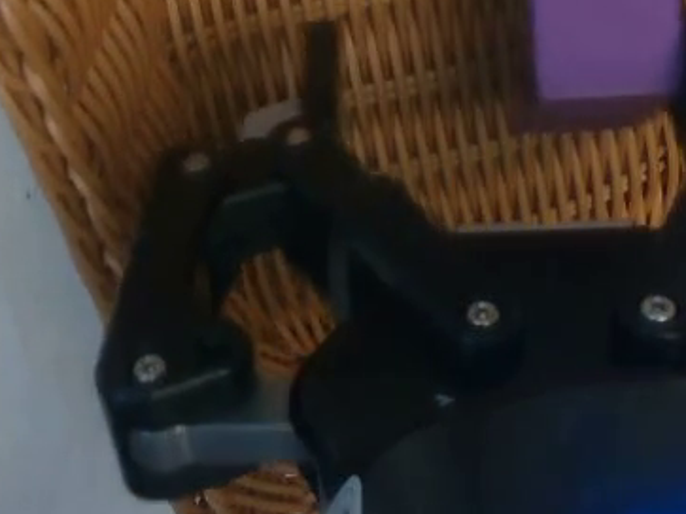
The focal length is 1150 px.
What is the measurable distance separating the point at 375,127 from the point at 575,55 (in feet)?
0.365

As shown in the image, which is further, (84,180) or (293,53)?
(293,53)

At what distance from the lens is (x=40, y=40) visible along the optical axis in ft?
0.724

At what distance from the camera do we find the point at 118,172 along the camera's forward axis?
250 mm

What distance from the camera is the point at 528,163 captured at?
12.48 inches

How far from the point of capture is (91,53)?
0.240 metres

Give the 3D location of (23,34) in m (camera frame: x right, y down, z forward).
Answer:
(-0.060, -0.042, 0.214)

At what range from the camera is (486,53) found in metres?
0.295

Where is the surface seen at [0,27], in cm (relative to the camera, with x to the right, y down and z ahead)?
(-6.4, -4.3, 21.5)

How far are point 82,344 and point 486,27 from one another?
0.158m

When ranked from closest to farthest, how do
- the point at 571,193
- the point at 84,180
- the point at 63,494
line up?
the point at 84,180, the point at 571,193, the point at 63,494

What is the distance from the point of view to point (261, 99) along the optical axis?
294 millimetres

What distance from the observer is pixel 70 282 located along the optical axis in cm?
33.9

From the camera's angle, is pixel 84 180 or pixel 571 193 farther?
pixel 571 193

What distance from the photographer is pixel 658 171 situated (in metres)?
0.326

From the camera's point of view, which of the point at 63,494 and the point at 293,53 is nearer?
the point at 293,53

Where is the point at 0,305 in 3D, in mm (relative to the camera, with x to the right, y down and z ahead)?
(-101, 14, 340)

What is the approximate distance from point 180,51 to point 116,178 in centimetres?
4.7

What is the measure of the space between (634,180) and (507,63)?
0.058 metres

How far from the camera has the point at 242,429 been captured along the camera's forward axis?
14.5cm

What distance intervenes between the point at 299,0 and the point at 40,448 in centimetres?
18.3

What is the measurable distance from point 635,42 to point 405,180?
121 millimetres

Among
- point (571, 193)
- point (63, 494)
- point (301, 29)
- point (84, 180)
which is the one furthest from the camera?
point (63, 494)
